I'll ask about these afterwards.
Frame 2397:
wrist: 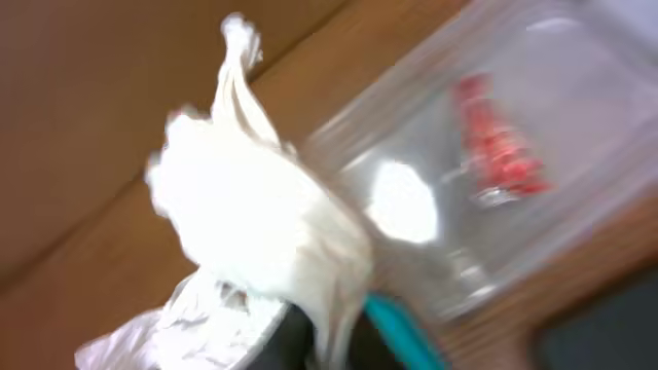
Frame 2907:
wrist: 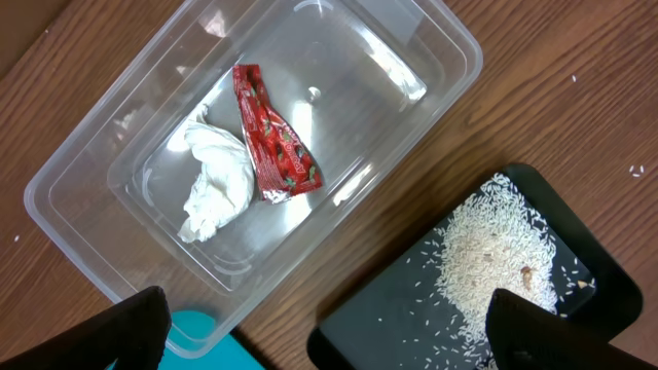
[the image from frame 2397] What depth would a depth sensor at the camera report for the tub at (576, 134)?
328 mm.
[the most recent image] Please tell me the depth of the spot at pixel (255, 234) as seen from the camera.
347 mm.
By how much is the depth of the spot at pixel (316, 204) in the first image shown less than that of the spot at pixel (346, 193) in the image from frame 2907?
254 mm.
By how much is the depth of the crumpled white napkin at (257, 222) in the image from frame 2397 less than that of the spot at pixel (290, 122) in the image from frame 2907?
254 mm.
